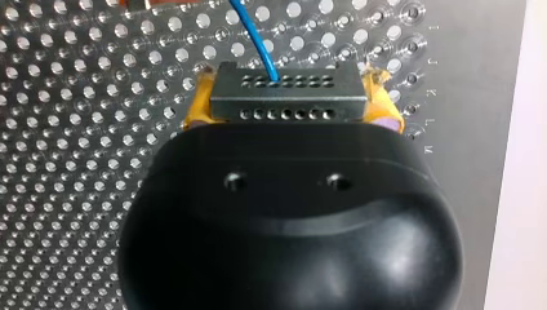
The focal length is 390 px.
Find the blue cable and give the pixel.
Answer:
(254, 35)

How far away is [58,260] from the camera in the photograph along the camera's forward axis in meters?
0.384

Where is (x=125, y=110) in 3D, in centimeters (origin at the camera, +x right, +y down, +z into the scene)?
(-11.2, -3.7, 29.6)

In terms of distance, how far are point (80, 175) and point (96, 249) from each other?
82mm

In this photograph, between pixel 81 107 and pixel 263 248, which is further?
pixel 81 107

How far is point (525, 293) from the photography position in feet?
1.044

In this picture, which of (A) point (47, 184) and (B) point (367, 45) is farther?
(A) point (47, 184)

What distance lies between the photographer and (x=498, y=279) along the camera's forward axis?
0.315 metres

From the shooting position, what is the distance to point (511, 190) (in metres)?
0.282

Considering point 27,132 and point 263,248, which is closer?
point 263,248

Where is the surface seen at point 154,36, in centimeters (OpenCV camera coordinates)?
(-8.2, -8.4, 26.8)

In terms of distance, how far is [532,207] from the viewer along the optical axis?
0.286 meters

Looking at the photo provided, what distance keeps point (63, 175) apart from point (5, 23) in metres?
0.126

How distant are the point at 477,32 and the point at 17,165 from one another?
0.372 m

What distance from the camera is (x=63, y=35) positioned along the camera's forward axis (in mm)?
278

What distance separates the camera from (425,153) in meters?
0.271

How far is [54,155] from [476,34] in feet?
1.081

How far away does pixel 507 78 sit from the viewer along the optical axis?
241 millimetres

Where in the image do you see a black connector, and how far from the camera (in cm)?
(284, 97), 12.3 cm
